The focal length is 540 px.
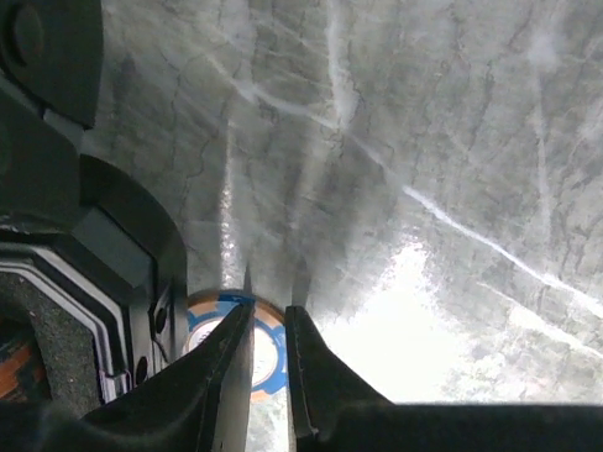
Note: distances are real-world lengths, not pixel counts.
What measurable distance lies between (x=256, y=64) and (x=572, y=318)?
108 mm

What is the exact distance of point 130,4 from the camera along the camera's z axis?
0.116m

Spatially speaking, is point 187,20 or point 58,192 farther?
point 187,20

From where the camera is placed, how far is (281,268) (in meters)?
0.146

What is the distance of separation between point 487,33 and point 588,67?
0.077ft

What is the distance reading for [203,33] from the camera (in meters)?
0.118

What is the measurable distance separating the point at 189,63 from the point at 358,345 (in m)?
0.091

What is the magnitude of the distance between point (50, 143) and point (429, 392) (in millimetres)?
137

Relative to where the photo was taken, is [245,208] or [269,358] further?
[269,358]

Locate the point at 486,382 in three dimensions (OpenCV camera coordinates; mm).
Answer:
(56, 47, 162)

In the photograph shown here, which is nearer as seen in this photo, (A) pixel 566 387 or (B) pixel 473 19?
(B) pixel 473 19

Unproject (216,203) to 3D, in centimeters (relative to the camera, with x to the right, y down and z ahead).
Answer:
(-2.2, -0.6, 13.8)

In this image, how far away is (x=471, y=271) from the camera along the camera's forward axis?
5.65 inches

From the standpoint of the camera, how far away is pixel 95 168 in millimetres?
114

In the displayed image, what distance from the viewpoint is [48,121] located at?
0.212ft

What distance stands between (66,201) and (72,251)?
0.066ft

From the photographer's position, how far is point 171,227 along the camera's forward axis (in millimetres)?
121

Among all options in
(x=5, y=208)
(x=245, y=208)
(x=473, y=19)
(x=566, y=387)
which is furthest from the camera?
(x=566, y=387)

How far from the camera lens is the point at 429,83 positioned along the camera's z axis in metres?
0.121

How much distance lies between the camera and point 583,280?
14.3 centimetres

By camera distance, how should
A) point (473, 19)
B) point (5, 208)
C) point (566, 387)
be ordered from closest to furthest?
1. point (5, 208)
2. point (473, 19)
3. point (566, 387)

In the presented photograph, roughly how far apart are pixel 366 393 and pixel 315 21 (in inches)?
3.04

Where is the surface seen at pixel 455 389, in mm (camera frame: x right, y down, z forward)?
(47, 51, 164)
